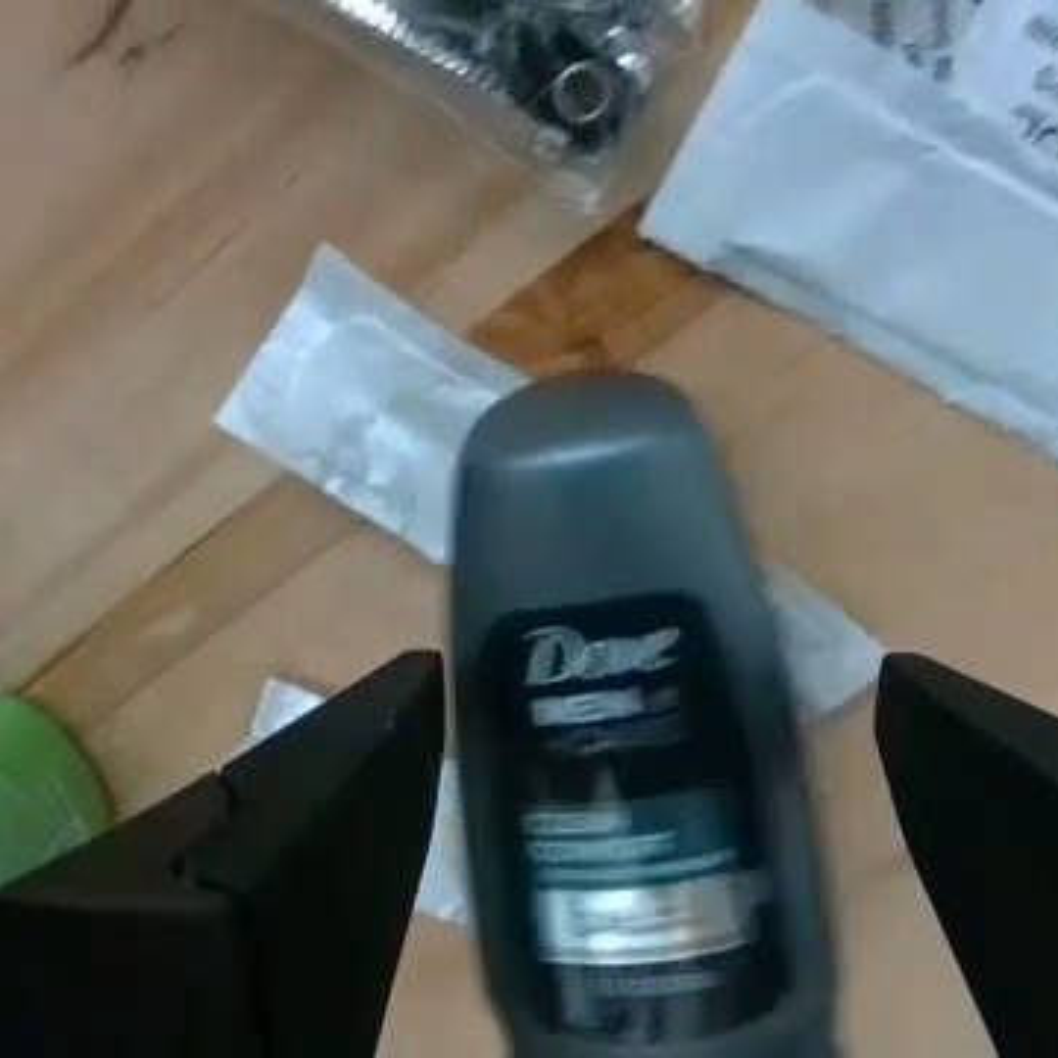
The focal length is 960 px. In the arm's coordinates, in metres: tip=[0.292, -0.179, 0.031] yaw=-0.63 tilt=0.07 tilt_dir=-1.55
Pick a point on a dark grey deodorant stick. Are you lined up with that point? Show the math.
Dark grey deodorant stick: at (630, 750)
Spot straight below the gripper: (654, 694)
Error right in the picture ≈ -0.002 m
Error up in the picture ≈ -0.007 m
Picture right, in the arm's axes = (cos(yaw), sin(yaw)) = (cos(-0.63), sin(-0.63)) = (0.808, -0.589)
Picture up, in the arm's axes = (-sin(yaw), cos(yaw)) = (0.589, 0.808)
Move = error right × picture right + error up × picture up = -0.002 × (0.808, -0.589) + (-0.007) × (0.589, 0.808) = (-0.006, -0.004) m
New position = tip + move = (0.292, -0.179) + (-0.006, -0.004) = (0.286, -0.183) m
Length of the move = √((-0.006)² + (-0.004)²) = 0.007 m
Lined up (within 0.02 m)? 0.007 < 0.02, so yes
